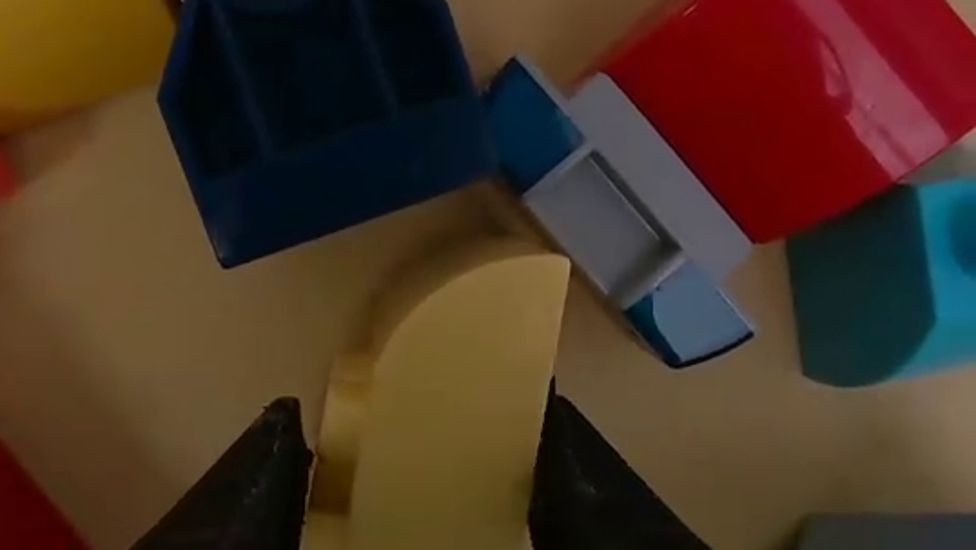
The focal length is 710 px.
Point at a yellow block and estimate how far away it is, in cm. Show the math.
Location: (454, 451)
Edge pixels: (323, 406), (537, 442)
Apparent size = sqrt((537 - 323)^2 + (442 - 406)^2) = 217 px
True size: about 2.5 cm
Distance from the camera = focal length * true size / apparent size = 710 * 2.5 / 217 = 8.2 cm
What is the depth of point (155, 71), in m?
0.10
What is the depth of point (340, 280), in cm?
10.8
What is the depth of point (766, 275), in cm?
11.1
